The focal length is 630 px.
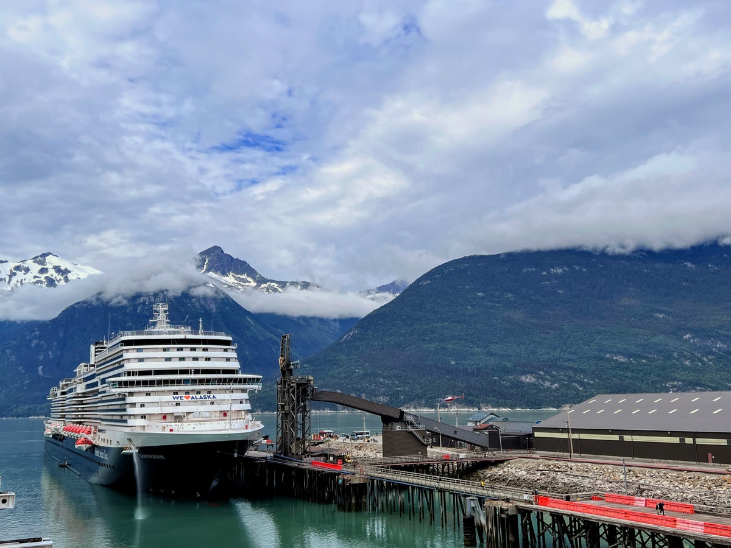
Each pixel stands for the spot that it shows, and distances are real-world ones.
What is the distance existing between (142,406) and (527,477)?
4084 cm

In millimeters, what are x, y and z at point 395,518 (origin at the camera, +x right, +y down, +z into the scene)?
(2926, 23734, 61094)

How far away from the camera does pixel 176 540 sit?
178 feet

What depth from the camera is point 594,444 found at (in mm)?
69875

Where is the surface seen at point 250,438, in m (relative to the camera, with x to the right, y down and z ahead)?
(-12.07, 17.26, 66.19)

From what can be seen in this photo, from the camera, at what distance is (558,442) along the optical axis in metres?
74.4

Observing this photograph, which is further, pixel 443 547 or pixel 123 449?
pixel 123 449

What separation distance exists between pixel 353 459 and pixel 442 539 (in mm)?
27223

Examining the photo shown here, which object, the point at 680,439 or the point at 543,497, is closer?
the point at 543,497

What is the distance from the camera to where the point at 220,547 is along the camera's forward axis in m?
52.8

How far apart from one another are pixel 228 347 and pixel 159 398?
1091 centimetres

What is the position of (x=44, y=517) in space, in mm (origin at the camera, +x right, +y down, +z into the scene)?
(-34991, 26551, 68688)

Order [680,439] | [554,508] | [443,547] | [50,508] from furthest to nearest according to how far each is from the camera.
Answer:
1. [50,508]
2. [680,439]
3. [443,547]
4. [554,508]

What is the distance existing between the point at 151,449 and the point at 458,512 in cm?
3100

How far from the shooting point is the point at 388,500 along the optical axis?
2677 inches

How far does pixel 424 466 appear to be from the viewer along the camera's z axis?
73.6m

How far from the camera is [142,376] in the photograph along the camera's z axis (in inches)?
2655

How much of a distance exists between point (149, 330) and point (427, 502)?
38741 millimetres

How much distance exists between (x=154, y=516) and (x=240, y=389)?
51.4ft

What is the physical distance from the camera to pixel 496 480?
68688 millimetres

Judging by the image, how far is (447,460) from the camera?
71.5 metres

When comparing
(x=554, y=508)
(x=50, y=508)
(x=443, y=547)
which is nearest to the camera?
(x=554, y=508)
